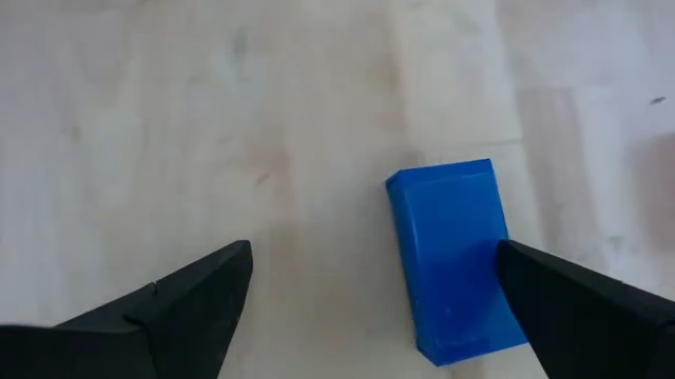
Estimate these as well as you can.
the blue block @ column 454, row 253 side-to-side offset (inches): 1.0 right
